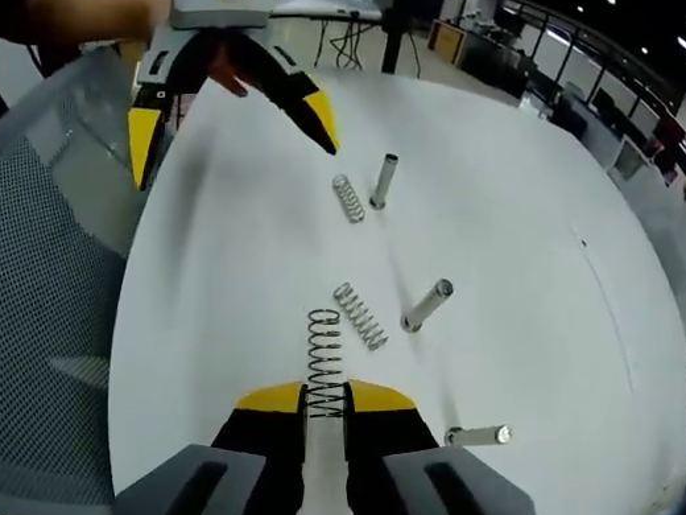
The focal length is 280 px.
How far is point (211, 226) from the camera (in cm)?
23.6
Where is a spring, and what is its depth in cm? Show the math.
Location: (371, 332)
Edges: (340, 287), (380, 346)
Apparent size = √((380 − 340)² + (346 − 287)²) = 71 px
Physical size ≈ 5.3 cm
Depth = focal length × physical size / apparent size = 280 × 5.3 / 71 = 20.9 cm
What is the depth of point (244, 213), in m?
0.248
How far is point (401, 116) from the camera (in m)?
0.397
